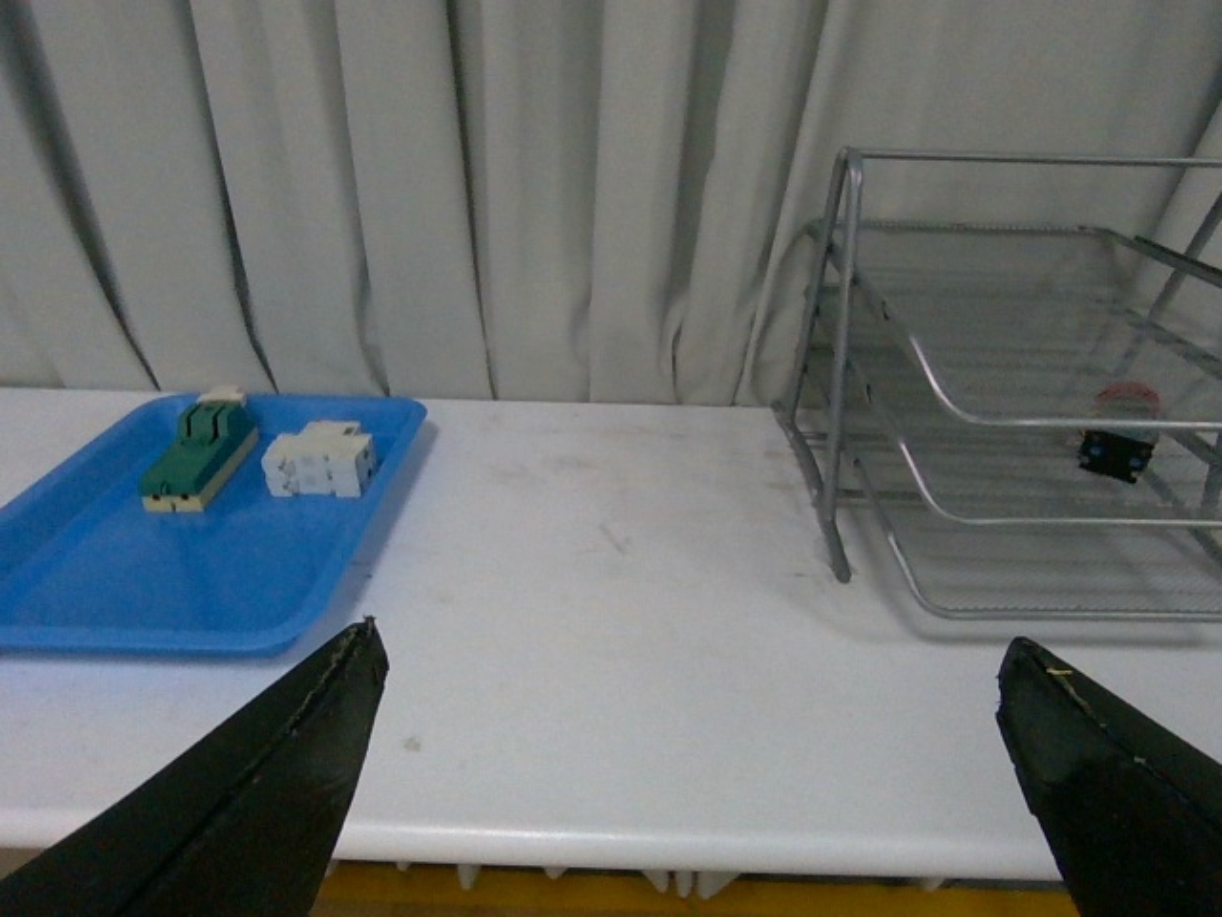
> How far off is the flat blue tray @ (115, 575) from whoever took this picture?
53.4 centimetres
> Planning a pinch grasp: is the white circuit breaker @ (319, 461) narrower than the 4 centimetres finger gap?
no
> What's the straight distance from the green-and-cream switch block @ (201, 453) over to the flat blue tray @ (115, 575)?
12.5 centimetres
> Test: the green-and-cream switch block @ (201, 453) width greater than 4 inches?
no
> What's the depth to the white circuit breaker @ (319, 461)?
60.8 centimetres
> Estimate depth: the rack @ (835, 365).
54.1 centimetres
